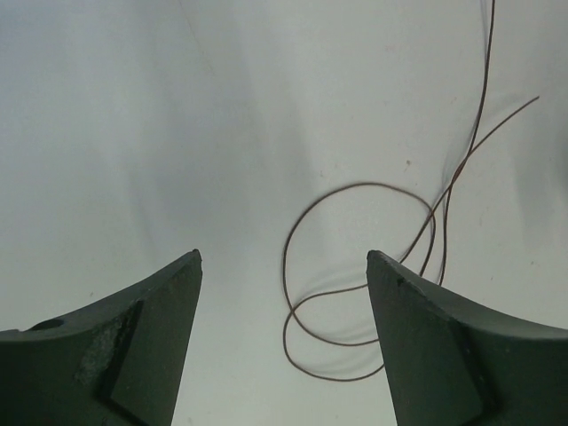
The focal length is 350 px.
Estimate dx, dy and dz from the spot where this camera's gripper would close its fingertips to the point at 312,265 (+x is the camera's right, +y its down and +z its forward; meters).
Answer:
(0.022, 0.021, 0.122)

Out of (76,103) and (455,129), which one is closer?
(76,103)

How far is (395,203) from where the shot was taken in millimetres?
276

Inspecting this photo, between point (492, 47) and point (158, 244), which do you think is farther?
point (492, 47)

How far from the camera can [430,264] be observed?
0.937 feet

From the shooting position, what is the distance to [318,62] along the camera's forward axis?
256 millimetres

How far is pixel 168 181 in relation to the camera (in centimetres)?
24.9

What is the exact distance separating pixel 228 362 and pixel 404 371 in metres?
0.198

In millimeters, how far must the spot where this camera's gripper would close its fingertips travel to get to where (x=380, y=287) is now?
43

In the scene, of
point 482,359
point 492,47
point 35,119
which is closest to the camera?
point 482,359

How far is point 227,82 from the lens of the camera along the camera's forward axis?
0.814 feet

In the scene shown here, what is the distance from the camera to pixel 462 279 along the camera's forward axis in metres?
0.292

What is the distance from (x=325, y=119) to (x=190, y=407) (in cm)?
24.6

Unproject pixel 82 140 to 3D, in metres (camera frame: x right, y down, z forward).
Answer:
(-0.142, -0.052, 0.238)

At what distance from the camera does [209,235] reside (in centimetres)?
25.8

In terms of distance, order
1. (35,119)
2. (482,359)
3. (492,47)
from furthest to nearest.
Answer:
(492,47) > (35,119) > (482,359)

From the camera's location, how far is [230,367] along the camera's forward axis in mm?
270

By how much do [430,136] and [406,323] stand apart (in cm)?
21.3

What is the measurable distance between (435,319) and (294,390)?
0.765 ft

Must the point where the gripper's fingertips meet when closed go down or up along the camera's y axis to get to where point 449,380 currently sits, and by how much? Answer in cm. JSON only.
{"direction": "down", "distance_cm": 1.8}

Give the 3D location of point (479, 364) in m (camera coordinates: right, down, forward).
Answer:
(0.035, 0.027, 0.063)

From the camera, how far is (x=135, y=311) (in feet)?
0.277

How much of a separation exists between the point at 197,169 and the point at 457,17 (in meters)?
0.233

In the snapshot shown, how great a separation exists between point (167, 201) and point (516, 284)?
300 millimetres

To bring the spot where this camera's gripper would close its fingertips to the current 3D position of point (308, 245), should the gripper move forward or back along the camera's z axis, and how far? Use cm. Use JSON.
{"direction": "forward", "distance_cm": 12.0}

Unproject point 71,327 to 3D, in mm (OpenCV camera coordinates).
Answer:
(-43, 22, 68)

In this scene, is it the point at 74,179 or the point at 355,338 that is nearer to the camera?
the point at 74,179
